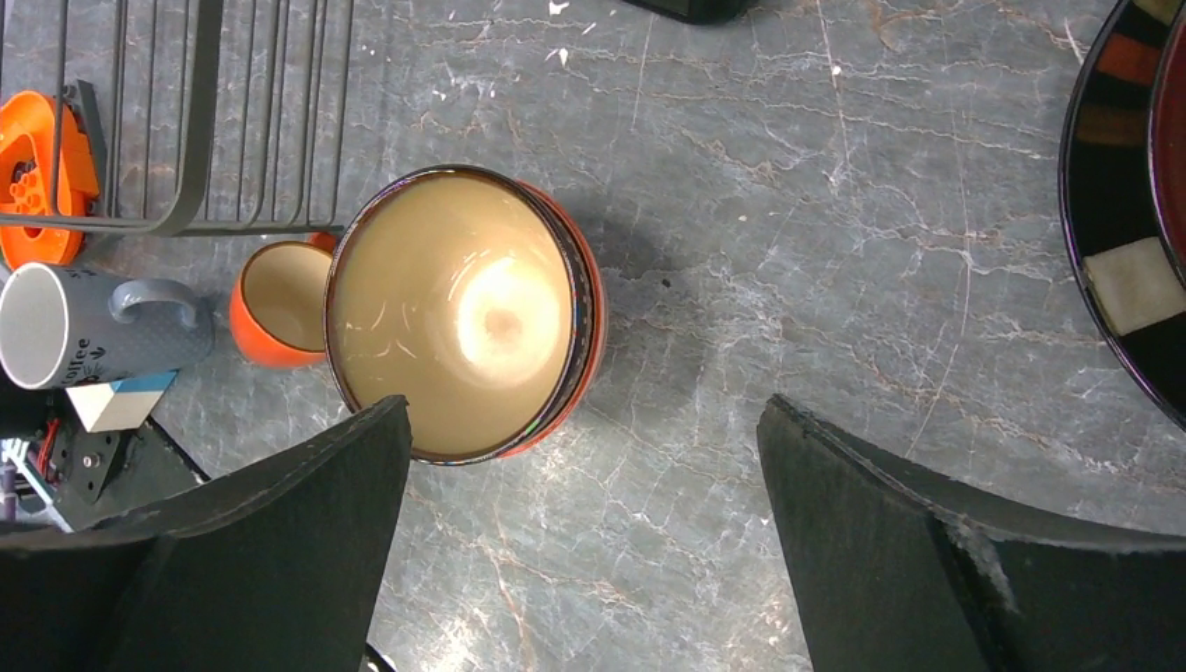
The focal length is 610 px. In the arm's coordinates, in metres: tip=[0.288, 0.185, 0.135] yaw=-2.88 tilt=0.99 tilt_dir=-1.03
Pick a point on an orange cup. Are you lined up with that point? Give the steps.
Orange cup: pixel (277, 297)
Going straight down, the gripper lands at: (700, 387)
Gap right in the picture ≈ -0.210 m
Gap up in the picture ≈ 0.045 m
Picture right, in the arm's axes = (cos(yaw), sin(yaw)) = (cos(-2.88), sin(-2.88)) = (-0.966, -0.259)
Picture up, in the arm's axes = (-sin(yaw), cos(yaw)) = (0.259, -0.966)
Move = gap right × picture right + gap up × picture up = -0.210 × (-0.966, -0.259) + 0.045 × (0.259, -0.966) = (0.215, 0.011) m
New position = tip + move = (0.288, 0.185) + (0.215, 0.011) = (0.503, 0.196) m
Distance to move = √(0.215² + 0.011²) = 0.215 m
Lined up (within 0.02 m)? 0.215 ≥ 0.02, so no
